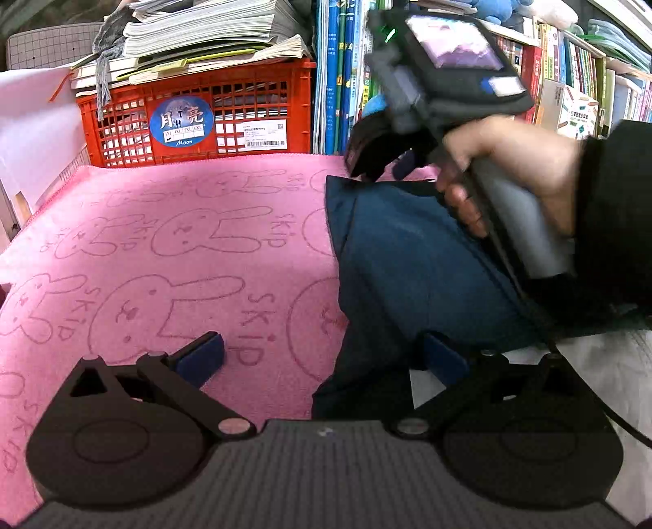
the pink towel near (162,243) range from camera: 0.22 m
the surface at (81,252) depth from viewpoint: 0.21 m
